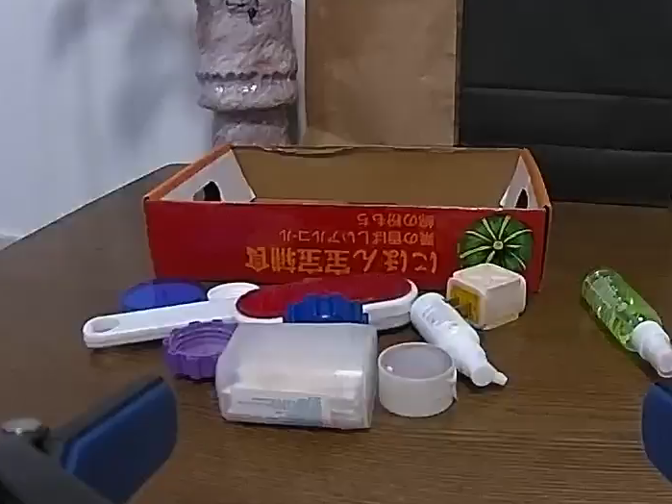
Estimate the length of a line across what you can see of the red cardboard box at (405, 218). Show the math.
Physical size ~ 32.7 cm
Opposite edges: (145, 213), (548, 221)
Apparent size = sqrt((548 - 145)**2 + (221 - 213)**2) = 403 px
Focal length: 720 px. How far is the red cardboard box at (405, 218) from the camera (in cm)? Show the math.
Distance = focal length * physical size / apparent size = 720 * 32.7 / 403 = 58.4 cm
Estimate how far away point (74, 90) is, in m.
1.046
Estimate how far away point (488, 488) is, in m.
0.334
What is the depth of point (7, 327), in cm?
48.6
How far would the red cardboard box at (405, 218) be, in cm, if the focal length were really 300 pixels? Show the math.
Distance = focal length * physical size / apparent size = 300 * 32.7 / 403 = 24.3 cm
